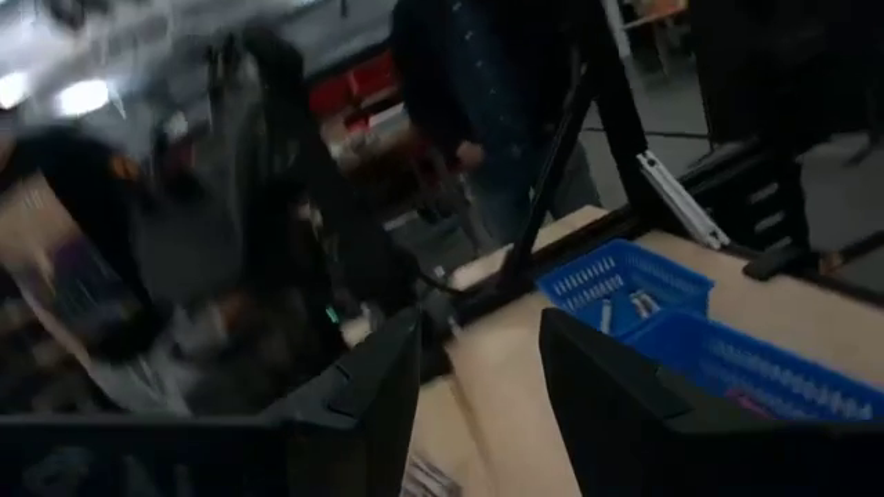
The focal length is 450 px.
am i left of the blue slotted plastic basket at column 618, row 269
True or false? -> True
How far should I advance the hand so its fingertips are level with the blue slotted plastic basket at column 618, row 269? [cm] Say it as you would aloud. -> Thirty-eight centimetres
